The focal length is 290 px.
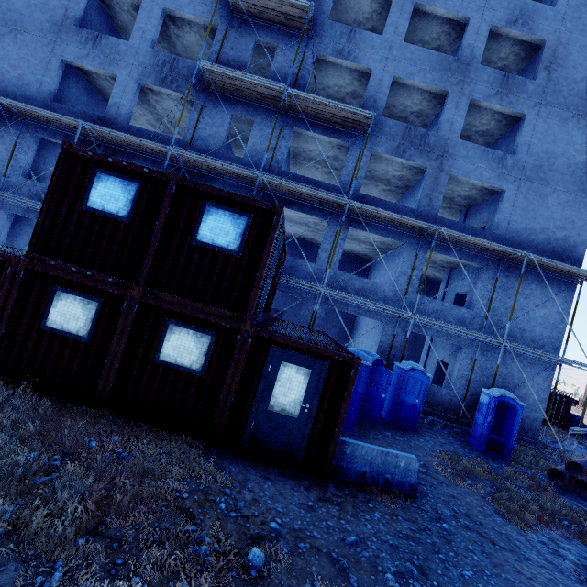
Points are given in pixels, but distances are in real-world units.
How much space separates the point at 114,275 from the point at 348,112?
12288mm

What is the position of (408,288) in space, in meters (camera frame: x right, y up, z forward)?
(5.49, 0.24, 13.99)

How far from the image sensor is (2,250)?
6523 millimetres

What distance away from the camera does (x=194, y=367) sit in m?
6.11

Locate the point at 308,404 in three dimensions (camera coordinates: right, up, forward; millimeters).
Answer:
(315, -2301, 6109)

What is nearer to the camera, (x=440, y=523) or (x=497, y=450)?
(x=440, y=523)

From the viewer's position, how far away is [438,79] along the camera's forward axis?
14680mm

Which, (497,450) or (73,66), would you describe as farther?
(73,66)

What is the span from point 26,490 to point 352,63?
1891 centimetres

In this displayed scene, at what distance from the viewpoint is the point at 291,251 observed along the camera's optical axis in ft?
73.2

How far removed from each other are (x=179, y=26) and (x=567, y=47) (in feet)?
66.5

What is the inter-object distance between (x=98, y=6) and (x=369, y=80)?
15.4 metres

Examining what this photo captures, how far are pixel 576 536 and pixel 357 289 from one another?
1005 centimetres

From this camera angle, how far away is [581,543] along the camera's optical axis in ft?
21.6

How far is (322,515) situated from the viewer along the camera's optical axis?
4.97 m

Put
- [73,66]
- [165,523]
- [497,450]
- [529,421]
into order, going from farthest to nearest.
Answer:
[73,66], [529,421], [497,450], [165,523]

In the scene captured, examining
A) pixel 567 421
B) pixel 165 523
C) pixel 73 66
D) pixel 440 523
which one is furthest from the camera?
pixel 567 421

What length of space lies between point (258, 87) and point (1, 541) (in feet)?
52.1

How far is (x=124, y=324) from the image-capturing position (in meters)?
6.07

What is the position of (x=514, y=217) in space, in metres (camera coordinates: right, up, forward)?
(10.86, 3.72, 14.45)

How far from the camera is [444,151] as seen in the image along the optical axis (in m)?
14.5

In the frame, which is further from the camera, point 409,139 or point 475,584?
point 409,139

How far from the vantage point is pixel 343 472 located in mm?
6250
